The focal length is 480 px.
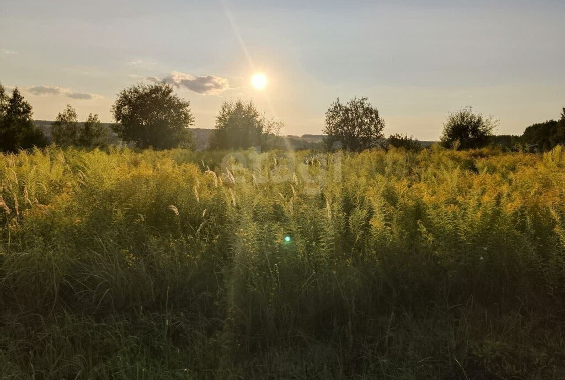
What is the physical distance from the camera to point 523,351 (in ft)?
12.5

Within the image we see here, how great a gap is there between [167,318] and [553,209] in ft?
13.9

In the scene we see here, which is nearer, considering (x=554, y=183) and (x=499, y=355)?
(x=499, y=355)

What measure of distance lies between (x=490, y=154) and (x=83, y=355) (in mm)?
14109

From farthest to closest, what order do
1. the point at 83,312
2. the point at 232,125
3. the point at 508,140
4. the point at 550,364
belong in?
the point at 508,140, the point at 232,125, the point at 83,312, the point at 550,364

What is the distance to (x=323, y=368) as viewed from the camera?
373 cm

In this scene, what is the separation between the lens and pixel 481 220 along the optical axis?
4949mm

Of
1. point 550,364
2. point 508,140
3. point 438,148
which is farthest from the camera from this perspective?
point 508,140

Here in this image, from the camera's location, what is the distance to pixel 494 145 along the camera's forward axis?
85.9 ft

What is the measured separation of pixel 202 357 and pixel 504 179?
7.67m

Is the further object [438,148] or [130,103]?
[130,103]

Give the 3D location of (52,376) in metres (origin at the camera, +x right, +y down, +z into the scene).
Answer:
(-1.74, 1.41, 3.63)

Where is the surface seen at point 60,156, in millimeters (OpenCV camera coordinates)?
(-4268, -643, 9227)

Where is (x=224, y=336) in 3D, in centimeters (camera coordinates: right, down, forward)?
(-47, 120, 394)

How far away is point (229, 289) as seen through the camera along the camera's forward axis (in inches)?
176

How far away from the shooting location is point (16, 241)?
5.75 meters

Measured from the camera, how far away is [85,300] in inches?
181

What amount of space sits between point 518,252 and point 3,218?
249 inches

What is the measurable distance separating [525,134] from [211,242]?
34390mm

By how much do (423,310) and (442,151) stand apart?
1260 cm

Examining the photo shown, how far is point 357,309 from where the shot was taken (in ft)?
14.1

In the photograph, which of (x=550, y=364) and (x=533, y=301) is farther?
(x=533, y=301)

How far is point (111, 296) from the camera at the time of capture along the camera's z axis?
15.0 ft
